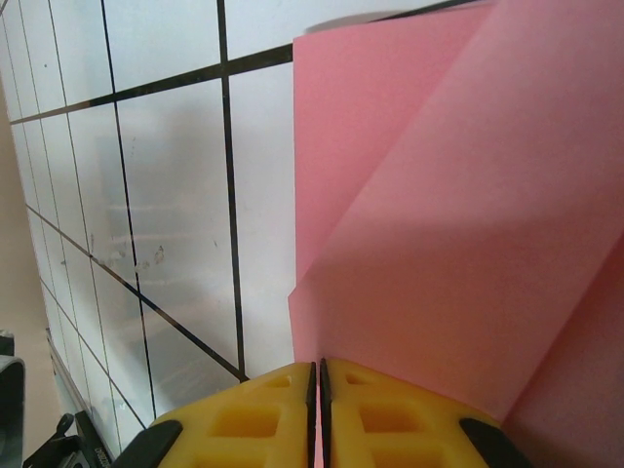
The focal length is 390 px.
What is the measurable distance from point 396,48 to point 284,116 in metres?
0.04

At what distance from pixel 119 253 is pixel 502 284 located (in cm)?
21.1

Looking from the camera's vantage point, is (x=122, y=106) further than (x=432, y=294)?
Yes

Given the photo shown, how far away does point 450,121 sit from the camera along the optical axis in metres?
0.06

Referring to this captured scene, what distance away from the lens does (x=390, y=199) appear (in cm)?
7.3

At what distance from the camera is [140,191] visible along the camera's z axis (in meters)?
0.18

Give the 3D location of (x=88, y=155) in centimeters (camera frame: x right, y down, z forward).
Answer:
(-13.6, -5.0, 23.2)

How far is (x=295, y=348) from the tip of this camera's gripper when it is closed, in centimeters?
1.5

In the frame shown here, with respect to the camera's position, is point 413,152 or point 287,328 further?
point 287,328

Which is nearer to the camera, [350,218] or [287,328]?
[350,218]

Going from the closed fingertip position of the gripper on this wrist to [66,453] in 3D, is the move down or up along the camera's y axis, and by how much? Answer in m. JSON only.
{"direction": "down", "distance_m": 0.048}

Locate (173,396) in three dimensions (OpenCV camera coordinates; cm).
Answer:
(-7.0, 8.0, 19.4)

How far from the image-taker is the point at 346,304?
87mm

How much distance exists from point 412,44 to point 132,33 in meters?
0.13

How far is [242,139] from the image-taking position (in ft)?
0.36

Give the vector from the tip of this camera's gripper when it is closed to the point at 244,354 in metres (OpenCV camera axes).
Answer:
(-0.025, 0.005, 0.038)

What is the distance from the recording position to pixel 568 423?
5.7 centimetres

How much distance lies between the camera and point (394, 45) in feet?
0.22

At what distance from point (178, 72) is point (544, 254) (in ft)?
0.40

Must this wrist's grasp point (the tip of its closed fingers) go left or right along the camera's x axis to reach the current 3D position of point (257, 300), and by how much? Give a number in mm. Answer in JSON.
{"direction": "left", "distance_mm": 19}

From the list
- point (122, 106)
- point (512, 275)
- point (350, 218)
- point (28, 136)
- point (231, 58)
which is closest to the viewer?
point (512, 275)

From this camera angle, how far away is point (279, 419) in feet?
0.21

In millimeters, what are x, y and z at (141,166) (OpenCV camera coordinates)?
(-75, -32, 169)

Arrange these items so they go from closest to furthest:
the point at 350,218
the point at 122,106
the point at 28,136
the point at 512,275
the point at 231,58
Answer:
the point at 512,275, the point at 350,218, the point at 231,58, the point at 122,106, the point at 28,136

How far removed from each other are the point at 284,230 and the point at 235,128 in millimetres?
34

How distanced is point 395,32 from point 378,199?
30 millimetres

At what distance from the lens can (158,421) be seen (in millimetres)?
65
